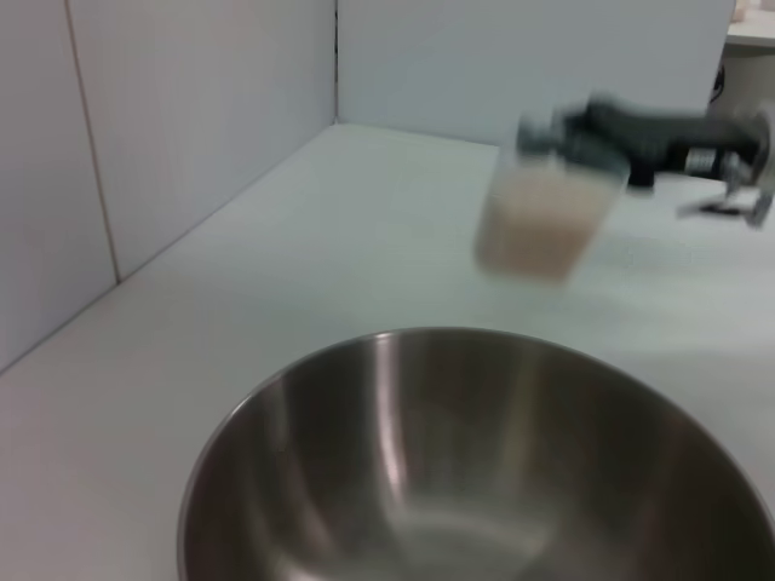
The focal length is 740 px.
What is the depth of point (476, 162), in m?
0.77
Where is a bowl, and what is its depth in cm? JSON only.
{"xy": [424, 454], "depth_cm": 40.0}
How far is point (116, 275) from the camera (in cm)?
56.0
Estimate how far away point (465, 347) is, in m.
0.39
